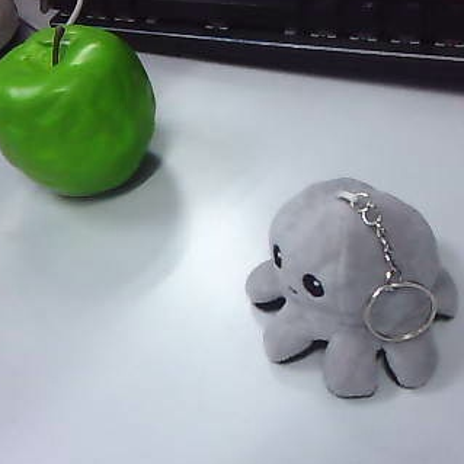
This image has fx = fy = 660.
- If the two vertical halves of the frame changed places, would the green apple be found to the left of the centre line?
- no
- Suppose the image is rotated 180 degrees. Which of the octopus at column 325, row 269 or the green apple would end up nearer the top edge?
- the octopus
- If a scanner moves across this frame left to right, which of the octopus or the green apple gets scanned earlier?
- the green apple
- Which half of the photo should I crop off to remove the octopus, right or left?
- right
